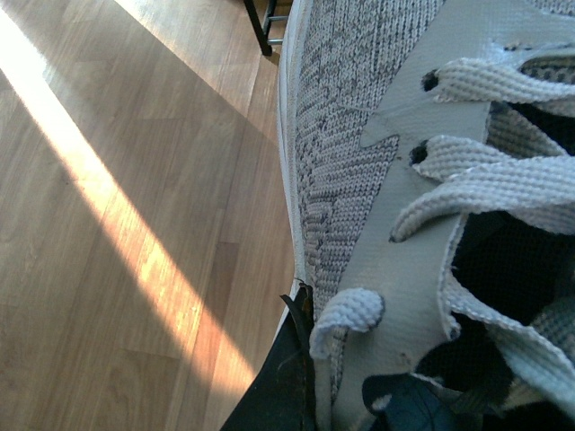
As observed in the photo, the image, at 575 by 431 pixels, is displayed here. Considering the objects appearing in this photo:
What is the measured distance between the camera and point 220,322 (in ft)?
1.824

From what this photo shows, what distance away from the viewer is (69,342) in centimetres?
59.6

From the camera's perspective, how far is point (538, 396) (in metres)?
0.060

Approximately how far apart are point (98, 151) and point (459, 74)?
77.6 cm

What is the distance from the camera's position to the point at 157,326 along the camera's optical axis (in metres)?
0.574

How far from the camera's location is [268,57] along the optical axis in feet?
2.323

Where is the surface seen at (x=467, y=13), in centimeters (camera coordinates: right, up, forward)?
(3.6, 4.1, 7.0)

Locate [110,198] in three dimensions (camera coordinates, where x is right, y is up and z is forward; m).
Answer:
(-0.331, 0.041, 0.670)

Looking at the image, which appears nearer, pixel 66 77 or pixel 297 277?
pixel 297 277

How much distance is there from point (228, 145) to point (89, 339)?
1.335 feet

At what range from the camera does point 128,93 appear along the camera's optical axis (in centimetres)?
74.8

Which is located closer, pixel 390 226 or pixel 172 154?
pixel 390 226

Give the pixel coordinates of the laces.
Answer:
[503, 184]

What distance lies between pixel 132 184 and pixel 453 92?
0.685 m

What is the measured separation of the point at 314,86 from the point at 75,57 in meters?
0.942

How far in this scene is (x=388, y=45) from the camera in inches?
3.06

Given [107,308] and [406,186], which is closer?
[406,186]

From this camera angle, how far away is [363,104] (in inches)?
3.09
